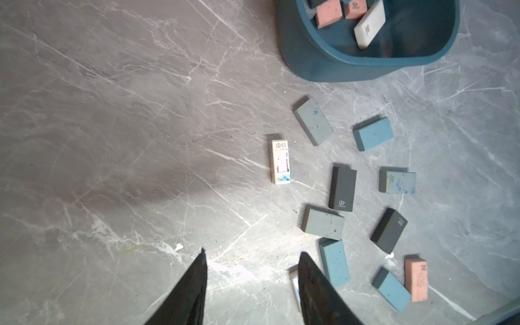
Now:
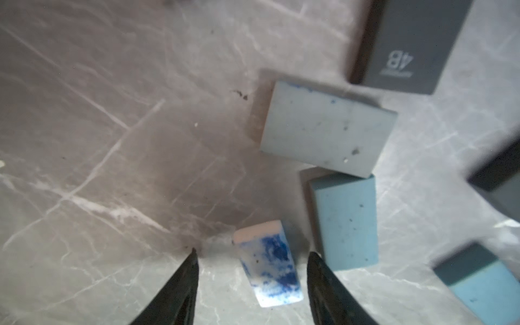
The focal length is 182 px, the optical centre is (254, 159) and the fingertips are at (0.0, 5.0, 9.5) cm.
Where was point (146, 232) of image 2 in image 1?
[245, 281]
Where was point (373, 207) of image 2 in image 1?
[344, 252]
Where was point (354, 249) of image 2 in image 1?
[340, 273]
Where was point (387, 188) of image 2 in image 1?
[346, 244]
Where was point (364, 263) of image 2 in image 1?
[345, 281]
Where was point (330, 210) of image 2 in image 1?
[330, 255]
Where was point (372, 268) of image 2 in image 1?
[349, 286]
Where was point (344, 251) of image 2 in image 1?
[337, 275]
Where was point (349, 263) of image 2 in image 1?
[340, 281]
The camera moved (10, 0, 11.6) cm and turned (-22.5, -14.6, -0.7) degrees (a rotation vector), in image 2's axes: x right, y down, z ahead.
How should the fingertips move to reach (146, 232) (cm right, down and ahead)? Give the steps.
In image 1: (245, 281)
Lens distortion: small
Without the rotation = (245, 281) rotated by (22.5, 14.6, 0.7) degrees = (289, 197)
Parallax in x = 289 − 146 = 143 px
Pixels from centre = 289 − 254 = 35 px
Depth = (focal length × move right − pixels from centre × move ahead) ÷ parallax = (182 × 10 − 35 × 11.6) ÷ 143 = (1820 − 406) ÷ 143 = 1414 ÷ 143 = 9.9 cm
Right of the camera ≈ -5.8 cm
Down from the camera ≈ 3.7 cm
Offset = (right, down, depth) − fingertips = (-5.8, 3.7, 9.9) − (0.0, 5.0, 9.5) = (-5.8, -1.3, 0.4) cm
Would closing now pinch that exact spot? no
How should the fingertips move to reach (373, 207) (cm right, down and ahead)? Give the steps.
In image 1: (344, 252)
Lens distortion: small, but non-square pixels can throw off triangulation
Depth by eye ≈ 7.6 cm
Right of the camera = (x − centre x) × depth ÷ focal length = (373 − 254) × 7.6 ÷ 182 = 5.0 cm
Down from the camera = (y − centre y) × depth ÷ focal length = (207 − 159) × 7.6 ÷ 182 = 2.0 cm
Offset = (right, down, depth) − fingertips = (5.0, 2.0, 7.6) − (0.0, 5.0, 9.5) = (5.0, -3.0, -1.9) cm
Would closing now pinch that exact spot? no
